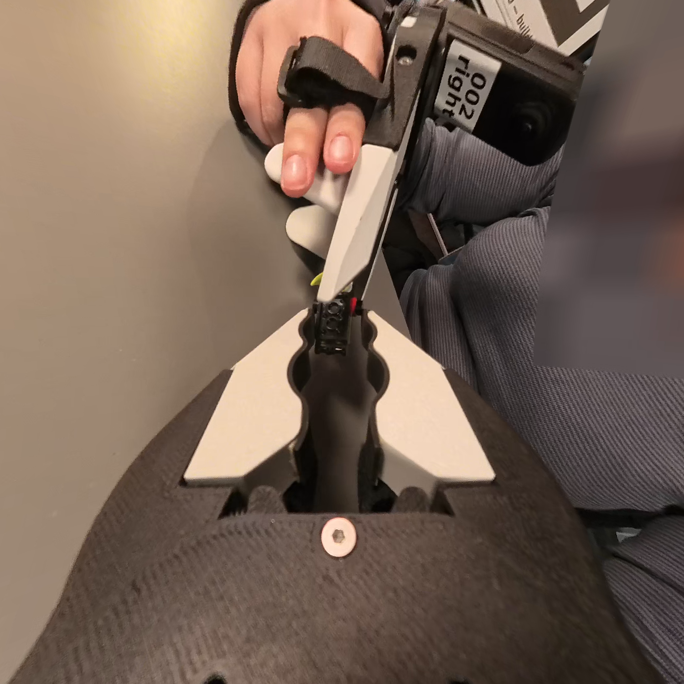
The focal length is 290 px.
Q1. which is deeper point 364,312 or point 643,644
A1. That's point 643,644.

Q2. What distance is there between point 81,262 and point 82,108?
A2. Just about 7.4 centimetres.

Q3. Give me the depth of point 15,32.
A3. About 11.3 centimetres.

